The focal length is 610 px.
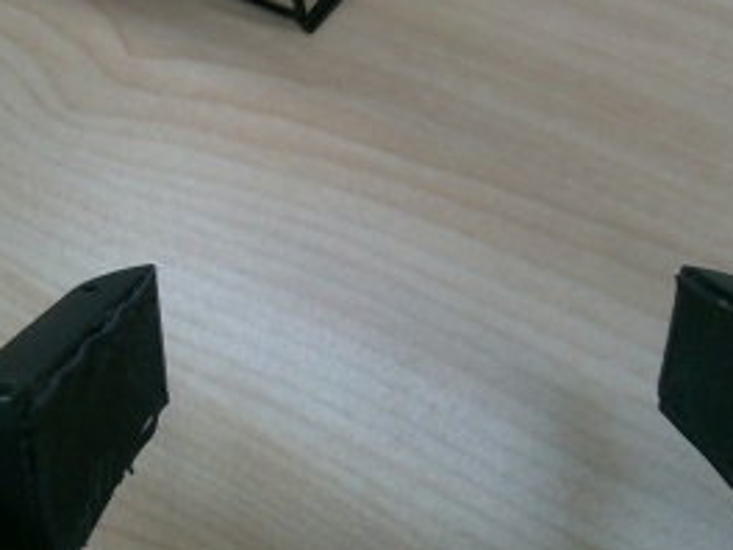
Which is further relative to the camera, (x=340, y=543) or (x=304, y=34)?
(x=304, y=34)

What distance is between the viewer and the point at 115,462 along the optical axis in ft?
0.26

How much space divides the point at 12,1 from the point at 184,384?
5.84 inches

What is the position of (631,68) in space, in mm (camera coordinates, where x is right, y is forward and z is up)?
(73, 163, 57)

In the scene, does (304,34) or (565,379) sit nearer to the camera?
(565,379)

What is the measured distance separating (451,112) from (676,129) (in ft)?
0.19

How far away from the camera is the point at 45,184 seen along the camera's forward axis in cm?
16.2

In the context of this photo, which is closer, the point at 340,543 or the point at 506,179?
the point at 340,543

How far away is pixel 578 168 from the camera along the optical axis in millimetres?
152

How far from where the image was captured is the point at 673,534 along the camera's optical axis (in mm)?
118

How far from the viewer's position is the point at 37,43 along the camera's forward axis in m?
0.18

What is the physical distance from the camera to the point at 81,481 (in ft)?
0.23

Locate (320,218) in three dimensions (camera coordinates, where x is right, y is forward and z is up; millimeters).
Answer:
(-11, 152, 14)

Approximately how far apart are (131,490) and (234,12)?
0.454ft

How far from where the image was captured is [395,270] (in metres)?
0.14

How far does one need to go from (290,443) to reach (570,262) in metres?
0.08

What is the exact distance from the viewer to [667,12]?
0.17 metres

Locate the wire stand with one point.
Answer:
(309, 15)
